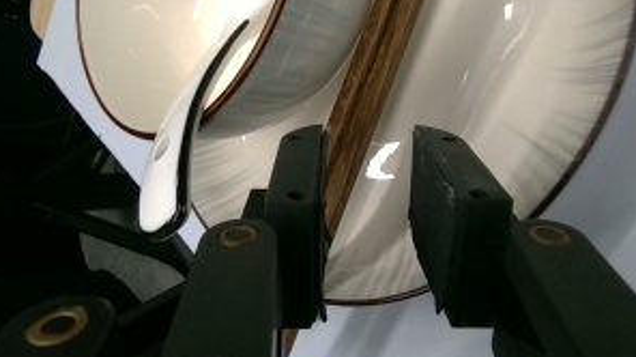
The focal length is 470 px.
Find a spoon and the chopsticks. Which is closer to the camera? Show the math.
Spoon: at (177, 158), depth ≈ 10.5 cm
Chopsticks: at (383, 48), depth ≈ 13.1 cm
Compare the depths: 10.5 < 13.1
Answer: spoon
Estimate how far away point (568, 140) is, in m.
0.113
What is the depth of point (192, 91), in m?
0.119
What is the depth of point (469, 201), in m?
0.072
